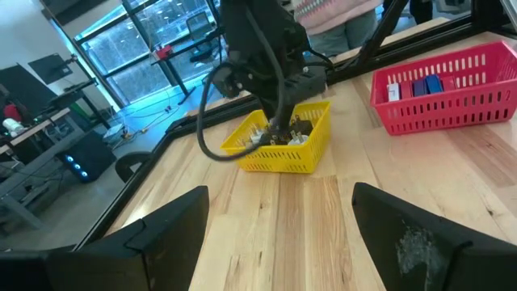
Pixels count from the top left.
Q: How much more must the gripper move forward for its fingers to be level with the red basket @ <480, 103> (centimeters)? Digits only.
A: 18.9
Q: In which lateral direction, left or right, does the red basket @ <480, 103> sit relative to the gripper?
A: right
